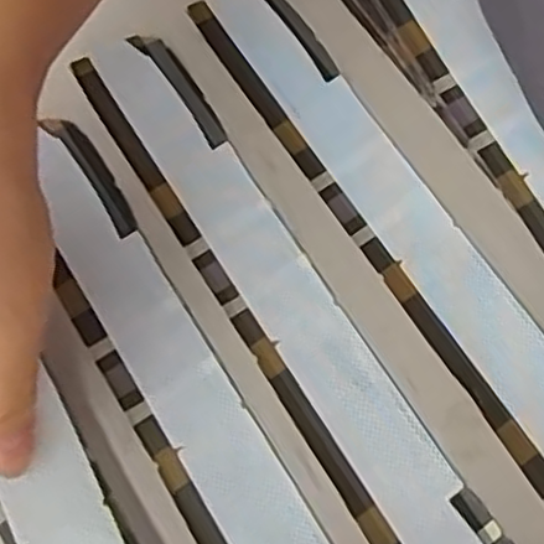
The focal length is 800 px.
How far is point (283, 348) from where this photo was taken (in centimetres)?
28.5

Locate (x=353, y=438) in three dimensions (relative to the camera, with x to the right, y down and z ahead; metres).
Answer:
(0.028, 0.055, 0.273)

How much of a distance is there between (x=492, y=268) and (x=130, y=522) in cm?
14.9

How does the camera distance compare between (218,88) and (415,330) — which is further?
(218,88)

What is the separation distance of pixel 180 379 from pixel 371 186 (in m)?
0.10

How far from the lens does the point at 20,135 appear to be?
0.23 meters

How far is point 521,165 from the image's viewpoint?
273mm

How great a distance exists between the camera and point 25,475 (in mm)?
265

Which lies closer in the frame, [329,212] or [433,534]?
[433,534]

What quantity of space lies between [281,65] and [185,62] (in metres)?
0.04

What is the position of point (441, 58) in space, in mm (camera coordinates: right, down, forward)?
(63, -80, 287)

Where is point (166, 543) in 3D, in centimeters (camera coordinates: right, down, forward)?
(-3.2, 8.5, 27.4)

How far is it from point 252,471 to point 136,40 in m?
0.17

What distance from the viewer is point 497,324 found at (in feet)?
0.91

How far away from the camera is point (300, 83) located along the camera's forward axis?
1.012 ft

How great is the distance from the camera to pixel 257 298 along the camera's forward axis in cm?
29.2

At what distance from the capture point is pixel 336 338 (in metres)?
0.28

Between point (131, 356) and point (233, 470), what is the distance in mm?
53

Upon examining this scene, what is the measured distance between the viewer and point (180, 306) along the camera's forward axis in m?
0.30

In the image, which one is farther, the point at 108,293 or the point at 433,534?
the point at 108,293

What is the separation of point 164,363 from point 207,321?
2.0cm
